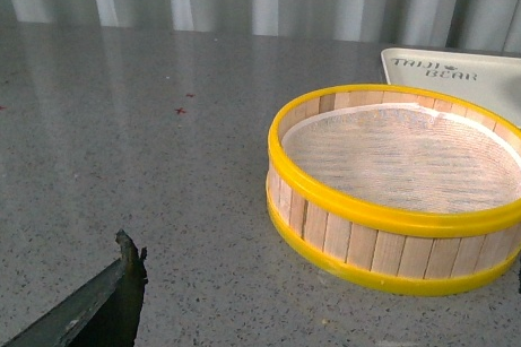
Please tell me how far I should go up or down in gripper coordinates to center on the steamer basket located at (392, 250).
0.115 m down
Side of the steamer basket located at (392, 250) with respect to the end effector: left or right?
right
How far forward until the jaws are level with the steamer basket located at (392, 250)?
0.145 m
